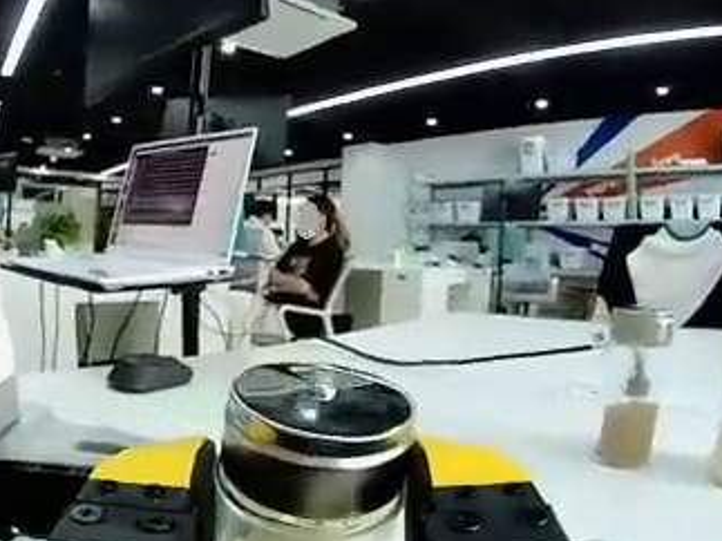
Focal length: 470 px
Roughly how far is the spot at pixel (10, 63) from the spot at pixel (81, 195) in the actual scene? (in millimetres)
2055 millimetres
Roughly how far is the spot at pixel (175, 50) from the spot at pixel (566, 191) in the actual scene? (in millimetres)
5034 millimetres
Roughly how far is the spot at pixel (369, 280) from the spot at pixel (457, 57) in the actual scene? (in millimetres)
2409 millimetres
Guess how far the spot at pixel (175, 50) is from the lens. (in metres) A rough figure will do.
0.70 metres
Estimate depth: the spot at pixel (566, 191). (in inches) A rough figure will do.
195 inches
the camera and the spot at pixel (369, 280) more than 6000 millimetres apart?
No
